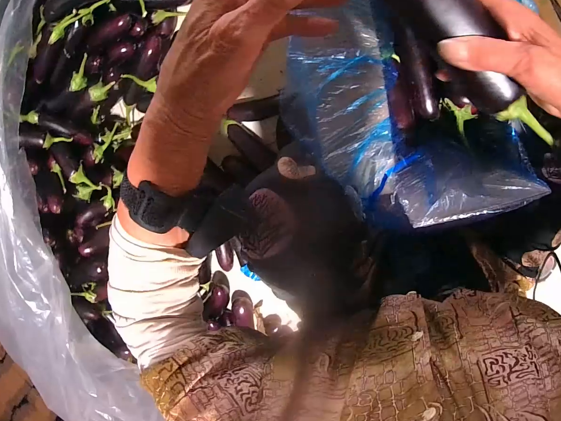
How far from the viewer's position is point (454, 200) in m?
0.251

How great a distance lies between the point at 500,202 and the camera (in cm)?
23.6

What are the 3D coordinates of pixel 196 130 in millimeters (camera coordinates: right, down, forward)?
(-54, -49, 172)

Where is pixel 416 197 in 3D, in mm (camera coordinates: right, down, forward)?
(139, -11, 276)

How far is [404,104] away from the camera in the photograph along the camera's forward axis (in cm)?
39.1

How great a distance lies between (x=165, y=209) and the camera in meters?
0.191

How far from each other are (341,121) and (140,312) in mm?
288

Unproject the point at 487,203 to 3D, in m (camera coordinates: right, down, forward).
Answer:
(0.209, -0.001, 0.239)

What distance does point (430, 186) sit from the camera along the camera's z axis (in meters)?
0.295

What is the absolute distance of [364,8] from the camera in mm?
271

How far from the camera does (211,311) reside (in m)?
0.809

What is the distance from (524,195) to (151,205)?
1.155 ft

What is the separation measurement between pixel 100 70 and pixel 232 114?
354 mm

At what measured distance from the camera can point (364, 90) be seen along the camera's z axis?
0.974ft

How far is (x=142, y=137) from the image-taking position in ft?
0.550

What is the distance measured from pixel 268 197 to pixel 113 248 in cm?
14.0
